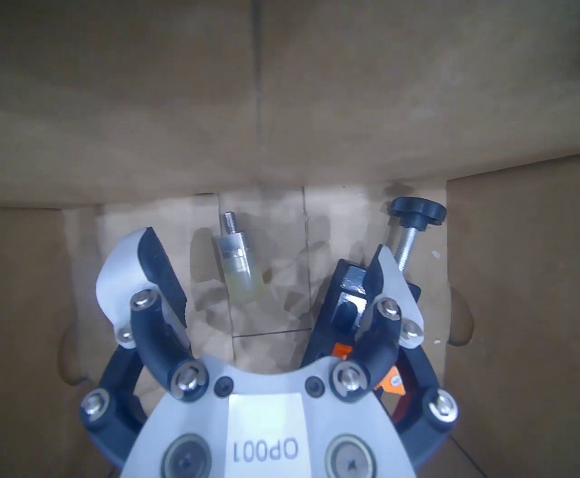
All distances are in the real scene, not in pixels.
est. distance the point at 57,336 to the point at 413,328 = 21 centimeters
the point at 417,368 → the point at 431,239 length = 12 centimeters
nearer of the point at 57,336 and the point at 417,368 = the point at 417,368
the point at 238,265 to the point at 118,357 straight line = 8 centimeters
